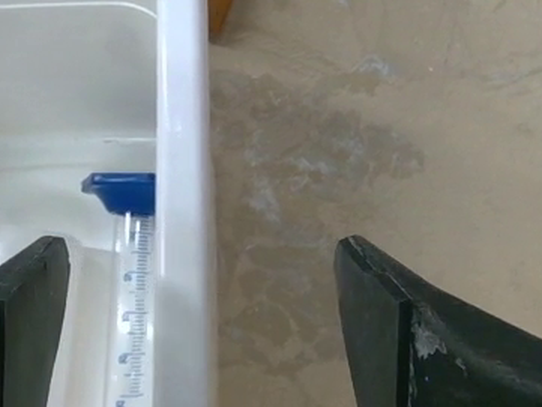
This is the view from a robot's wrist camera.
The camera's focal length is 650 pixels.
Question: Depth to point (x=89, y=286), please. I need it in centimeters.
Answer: 33.7cm

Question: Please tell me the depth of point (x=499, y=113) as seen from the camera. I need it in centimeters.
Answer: 36.2cm

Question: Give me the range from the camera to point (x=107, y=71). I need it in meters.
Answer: 0.302m

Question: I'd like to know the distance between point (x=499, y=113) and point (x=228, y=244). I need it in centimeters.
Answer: 16.2cm

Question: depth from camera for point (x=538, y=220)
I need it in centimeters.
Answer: 34.7cm

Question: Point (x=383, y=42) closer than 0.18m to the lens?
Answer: no

